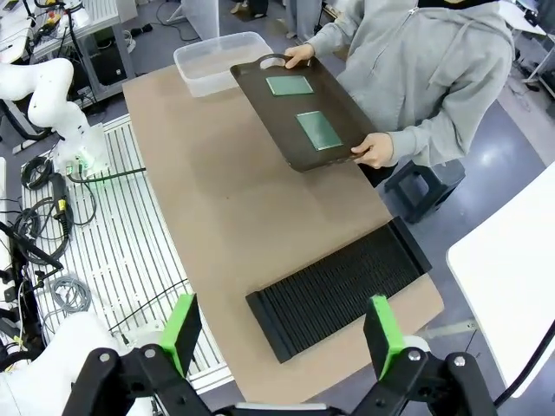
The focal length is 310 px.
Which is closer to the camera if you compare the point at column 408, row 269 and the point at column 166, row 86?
point at column 408, row 269
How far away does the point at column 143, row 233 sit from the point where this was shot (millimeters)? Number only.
917
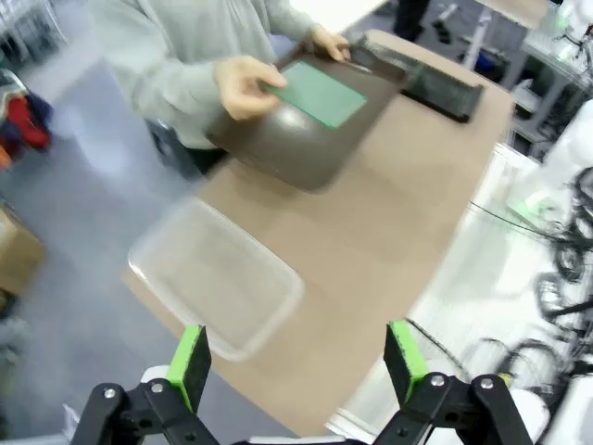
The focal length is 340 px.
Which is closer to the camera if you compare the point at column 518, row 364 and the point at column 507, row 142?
point at column 518, row 364
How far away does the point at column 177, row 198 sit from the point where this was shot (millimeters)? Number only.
1856
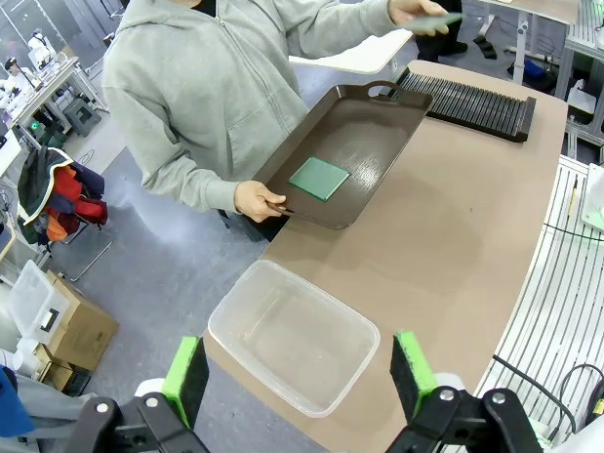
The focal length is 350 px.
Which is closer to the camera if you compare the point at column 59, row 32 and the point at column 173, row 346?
point at column 173, row 346
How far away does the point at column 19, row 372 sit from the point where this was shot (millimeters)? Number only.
1419
